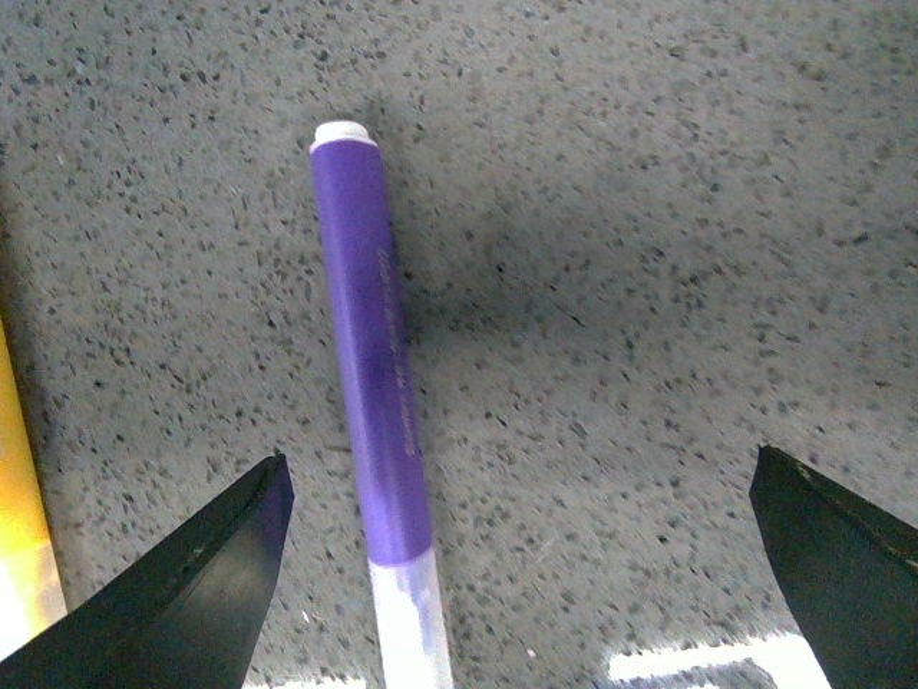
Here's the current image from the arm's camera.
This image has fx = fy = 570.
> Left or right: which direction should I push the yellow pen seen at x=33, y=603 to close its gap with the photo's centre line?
right
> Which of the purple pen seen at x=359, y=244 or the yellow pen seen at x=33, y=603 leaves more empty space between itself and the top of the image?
the yellow pen
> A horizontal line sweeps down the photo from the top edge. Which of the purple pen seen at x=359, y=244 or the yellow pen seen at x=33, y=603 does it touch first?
the purple pen
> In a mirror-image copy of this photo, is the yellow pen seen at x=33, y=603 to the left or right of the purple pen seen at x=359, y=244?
right
